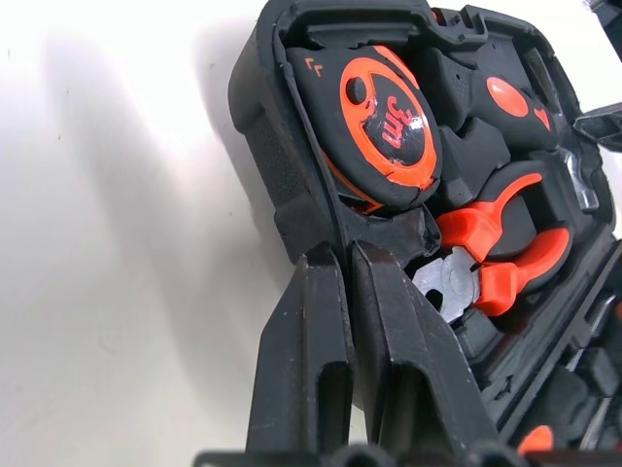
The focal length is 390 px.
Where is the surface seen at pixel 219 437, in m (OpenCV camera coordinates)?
(-0.025, 0.054, 0.102)

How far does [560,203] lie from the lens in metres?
0.17

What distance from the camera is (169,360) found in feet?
0.34

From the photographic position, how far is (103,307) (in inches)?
3.86

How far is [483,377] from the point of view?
0.12 meters

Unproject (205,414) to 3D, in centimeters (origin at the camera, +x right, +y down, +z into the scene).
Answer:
(-2.8, 4.8, 10.2)

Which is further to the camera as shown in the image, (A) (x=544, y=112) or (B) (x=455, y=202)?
(A) (x=544, y=112)

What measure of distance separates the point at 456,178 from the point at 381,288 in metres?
0.08

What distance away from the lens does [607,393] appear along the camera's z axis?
15.6 cm

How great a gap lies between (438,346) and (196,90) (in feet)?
0.36

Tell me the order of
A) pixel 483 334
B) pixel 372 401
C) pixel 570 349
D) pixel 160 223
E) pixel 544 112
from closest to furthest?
pixel 372 401, pixel 160 223, pixel 483 334, pixel 570 349, pixel 544 112

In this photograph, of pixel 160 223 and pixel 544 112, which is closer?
pixel 160 223

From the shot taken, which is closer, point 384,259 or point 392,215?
point 384,259

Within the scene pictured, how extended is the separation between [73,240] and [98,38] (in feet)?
0.21

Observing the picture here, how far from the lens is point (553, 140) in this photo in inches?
7.39

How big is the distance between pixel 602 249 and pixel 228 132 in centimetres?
19.0

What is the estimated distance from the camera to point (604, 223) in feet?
0.67

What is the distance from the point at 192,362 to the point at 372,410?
0.06m

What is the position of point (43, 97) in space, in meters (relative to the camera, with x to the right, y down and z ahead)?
(-0.074, -0.038, 0.105)

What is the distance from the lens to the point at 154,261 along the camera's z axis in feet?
0.35

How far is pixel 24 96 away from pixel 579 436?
215 millimetres

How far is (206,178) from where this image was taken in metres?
0.12

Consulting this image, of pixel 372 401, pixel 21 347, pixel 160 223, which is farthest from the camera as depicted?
pixel 160 223
